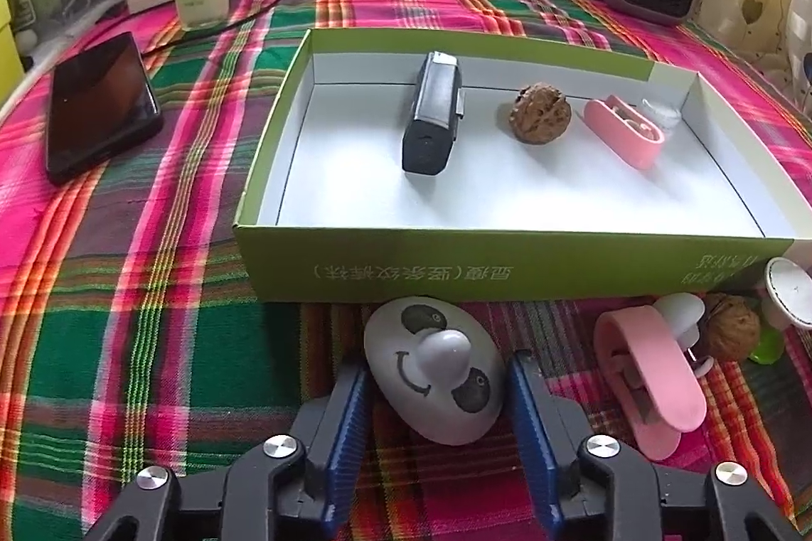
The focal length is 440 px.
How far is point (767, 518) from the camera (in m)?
0.050
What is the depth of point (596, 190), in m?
0.191
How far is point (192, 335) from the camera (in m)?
0.127
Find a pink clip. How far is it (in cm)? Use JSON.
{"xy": [625, 131], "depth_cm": 20.2}
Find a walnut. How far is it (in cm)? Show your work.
Pixel: (541, 111)
Opposite edges: (515, 99), (564, 132)
Apparent size = sqrt((564 - 515)^2 + (132 - 99)^2) = 59 px
Real size ≈ 2.8 cm
Depth = focal length * real size / apparent size = 440 * 2.8 / 59 = 20.9 cm
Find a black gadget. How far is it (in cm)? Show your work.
Pixel: (433, 114)
Opposite edges: (411, 109), (458, 121)
Apparent size = sqrt((458 - 411)^2 + (121 - 109)^2) = 49 px
Real size ≈ 2.0 cm
Depth = focal length * real size / apparent size = 440 * 2.0 / 49 = 18.0 cm
